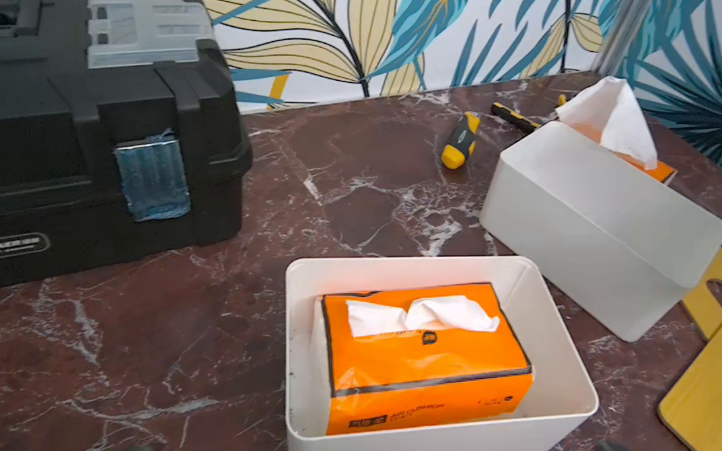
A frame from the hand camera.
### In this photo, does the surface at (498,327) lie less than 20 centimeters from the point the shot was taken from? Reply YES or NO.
NO.

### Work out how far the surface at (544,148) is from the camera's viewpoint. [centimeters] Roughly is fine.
55 centimeters.

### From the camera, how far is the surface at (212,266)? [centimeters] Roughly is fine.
46 centimeters.

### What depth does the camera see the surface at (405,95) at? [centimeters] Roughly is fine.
72 centimeters.

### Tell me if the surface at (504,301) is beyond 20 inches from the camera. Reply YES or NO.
NO.

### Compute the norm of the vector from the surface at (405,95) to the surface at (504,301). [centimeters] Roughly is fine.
41 centimeters.

